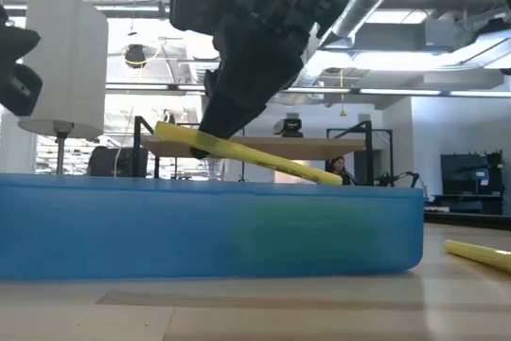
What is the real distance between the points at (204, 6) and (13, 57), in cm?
22.4
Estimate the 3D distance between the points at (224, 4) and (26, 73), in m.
0.313
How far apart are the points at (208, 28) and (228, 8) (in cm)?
8.0
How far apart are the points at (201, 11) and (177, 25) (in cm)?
2.8
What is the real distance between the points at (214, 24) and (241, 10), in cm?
3.9
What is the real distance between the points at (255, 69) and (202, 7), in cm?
7.5
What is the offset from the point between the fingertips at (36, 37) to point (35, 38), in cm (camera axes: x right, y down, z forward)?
0.1, 0.2, -0.3
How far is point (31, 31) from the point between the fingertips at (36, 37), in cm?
0.6
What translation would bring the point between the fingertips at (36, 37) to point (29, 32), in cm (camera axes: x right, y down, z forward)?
-0.5, -0.4, -0.3
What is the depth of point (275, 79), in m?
0.195
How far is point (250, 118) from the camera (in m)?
0.256
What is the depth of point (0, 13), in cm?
37.8
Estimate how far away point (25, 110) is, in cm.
39.5
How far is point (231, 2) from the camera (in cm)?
22.3
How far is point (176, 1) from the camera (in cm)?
23.3
